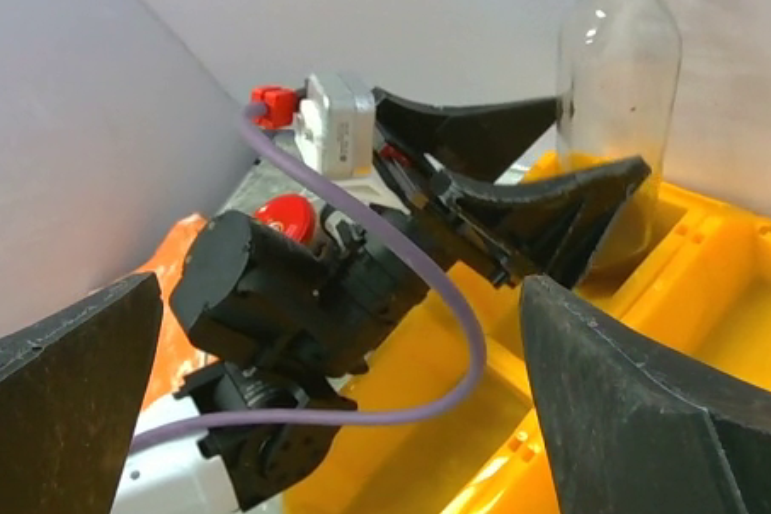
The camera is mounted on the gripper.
- Between the yellow plastic divided bin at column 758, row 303 and the bottle at column 622, row 36, which sits closer to the tool tip?
- the bottle
